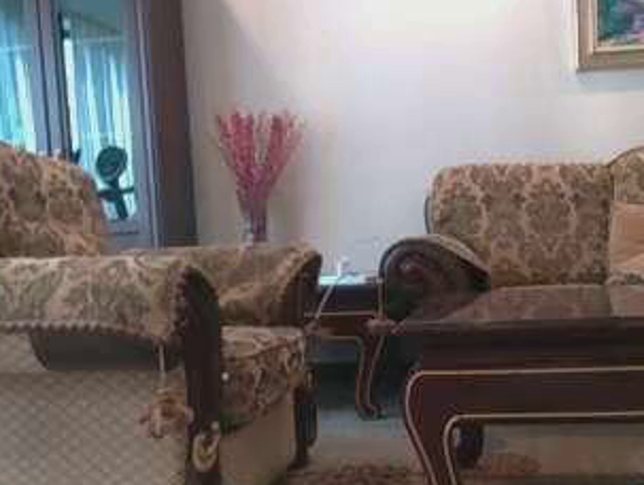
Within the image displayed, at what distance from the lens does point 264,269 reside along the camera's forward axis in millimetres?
2468

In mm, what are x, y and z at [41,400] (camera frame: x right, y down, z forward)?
(-566, 323, 1724)

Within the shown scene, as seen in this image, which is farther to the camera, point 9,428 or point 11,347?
point 9,428

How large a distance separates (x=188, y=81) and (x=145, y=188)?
65.4 centimetres

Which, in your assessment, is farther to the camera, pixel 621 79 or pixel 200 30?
pixel 200 30

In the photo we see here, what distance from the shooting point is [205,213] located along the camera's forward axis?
4.11 metres

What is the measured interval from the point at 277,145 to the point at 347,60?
507mm

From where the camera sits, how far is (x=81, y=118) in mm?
3846

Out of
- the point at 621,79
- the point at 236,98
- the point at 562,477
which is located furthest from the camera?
the point at 236,98

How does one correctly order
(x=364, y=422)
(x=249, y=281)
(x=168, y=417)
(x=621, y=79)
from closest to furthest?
(x=168, y=417), (x=249, y=281), (x=364, y=422), (x=621, y=79)

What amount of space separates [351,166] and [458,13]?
0.84 metres

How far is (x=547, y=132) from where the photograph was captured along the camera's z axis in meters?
3.73

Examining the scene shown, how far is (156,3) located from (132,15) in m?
0.15

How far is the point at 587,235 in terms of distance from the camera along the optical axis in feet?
11.07

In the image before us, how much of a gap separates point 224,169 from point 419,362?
2.54 meters

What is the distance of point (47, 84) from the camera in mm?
3809

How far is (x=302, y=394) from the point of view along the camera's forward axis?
96.99 inches

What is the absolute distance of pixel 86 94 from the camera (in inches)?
151.18

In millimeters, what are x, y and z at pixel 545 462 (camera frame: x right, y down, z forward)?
(664, 655, 2405)

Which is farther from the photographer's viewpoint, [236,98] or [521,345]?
[236,98]

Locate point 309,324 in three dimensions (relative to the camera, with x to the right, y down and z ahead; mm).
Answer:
(-38, 265, 2684)

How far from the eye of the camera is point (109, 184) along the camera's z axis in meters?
3.83

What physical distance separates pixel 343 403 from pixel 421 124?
1.33m
